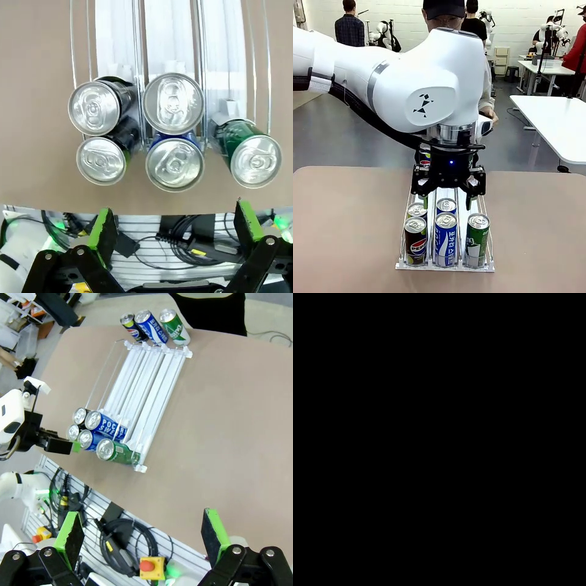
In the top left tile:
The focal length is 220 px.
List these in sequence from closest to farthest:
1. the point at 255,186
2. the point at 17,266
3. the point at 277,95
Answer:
the point at 255,186 < the point at 277,95 < the point at 17,266

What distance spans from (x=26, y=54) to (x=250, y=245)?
0.396 metres

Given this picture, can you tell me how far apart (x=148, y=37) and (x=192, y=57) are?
6.8cm

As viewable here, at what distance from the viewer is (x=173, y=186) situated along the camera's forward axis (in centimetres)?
19.9

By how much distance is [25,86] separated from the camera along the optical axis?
0.331m

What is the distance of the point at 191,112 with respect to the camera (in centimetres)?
17.7

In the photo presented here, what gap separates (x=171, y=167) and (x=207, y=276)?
1.942 ft

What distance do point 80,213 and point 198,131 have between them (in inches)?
16.51

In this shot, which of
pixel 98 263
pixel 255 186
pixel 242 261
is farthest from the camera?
pixel 242 261

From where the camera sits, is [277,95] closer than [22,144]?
Yes

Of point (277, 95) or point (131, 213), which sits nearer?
point (277, 95)

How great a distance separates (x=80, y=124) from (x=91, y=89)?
0.118ft

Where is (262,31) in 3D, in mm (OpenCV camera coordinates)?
(171, -173, 265)

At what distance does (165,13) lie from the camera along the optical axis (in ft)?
0.890

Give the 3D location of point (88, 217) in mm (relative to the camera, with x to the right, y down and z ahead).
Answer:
(-162, 195, 574)

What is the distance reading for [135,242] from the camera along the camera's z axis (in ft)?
1.882

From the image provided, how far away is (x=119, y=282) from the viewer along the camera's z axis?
65.0cm

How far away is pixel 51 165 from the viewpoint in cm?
37.0

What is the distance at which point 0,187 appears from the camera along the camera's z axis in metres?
0.405

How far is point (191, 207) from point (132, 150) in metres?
0.179

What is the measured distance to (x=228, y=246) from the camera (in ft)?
1.679

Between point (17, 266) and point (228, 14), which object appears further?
point (17, 266)

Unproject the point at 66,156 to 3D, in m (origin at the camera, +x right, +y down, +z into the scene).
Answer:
(-0.136, 0.016, 0.361)
